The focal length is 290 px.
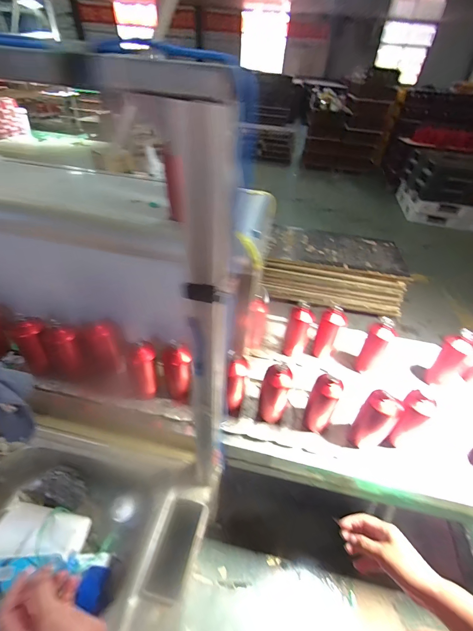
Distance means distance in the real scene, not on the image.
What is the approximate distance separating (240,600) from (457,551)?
2.678 ft

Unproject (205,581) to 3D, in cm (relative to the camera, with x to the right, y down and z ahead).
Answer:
(-11.2, 96.0, 106.3)

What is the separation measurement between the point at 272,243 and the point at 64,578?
197.0 centimetres

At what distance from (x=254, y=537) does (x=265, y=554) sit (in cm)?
6.6

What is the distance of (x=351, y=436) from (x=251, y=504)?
24.40 inches

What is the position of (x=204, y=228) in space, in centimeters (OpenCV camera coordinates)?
(-3.0, -8.1, 27.6)

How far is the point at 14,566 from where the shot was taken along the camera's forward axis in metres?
0.63

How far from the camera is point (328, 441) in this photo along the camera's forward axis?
2.662ft

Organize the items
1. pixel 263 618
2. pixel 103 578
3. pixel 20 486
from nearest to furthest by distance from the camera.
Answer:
1. pixel 103 578
2. pixel 20 486
3. pixel 263 618

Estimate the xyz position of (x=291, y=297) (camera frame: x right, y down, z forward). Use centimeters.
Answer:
(41.8, -13.8, 223.4)

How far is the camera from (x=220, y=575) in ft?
3.52

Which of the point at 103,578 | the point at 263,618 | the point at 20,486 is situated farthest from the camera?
the point at 263,618

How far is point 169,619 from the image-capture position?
1.764 feet

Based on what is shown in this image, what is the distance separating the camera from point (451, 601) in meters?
0.37

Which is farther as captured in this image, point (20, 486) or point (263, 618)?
point (263, 618)

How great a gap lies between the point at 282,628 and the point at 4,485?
1.01 m

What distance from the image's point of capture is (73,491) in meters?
0.77

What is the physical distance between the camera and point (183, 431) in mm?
794

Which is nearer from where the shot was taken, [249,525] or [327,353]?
[327,353]

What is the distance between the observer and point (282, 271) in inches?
84.07

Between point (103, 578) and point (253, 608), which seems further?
point (253, 608)

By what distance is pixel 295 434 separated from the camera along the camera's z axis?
80.2 cm

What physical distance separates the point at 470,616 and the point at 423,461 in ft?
2.30
